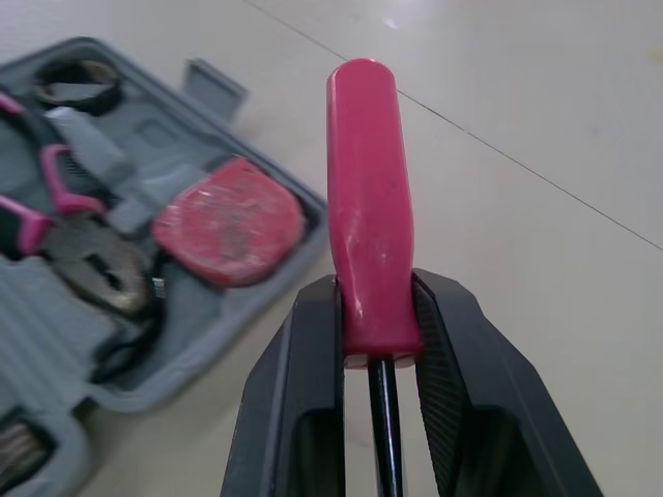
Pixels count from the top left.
Query: Which side edge of the frame is the tape measure farthest from: right or left?
Result: Right.
Query: Which direction of camera yaw, right or left, would take the tape measure farther from the middle of the image?
Result: Right.
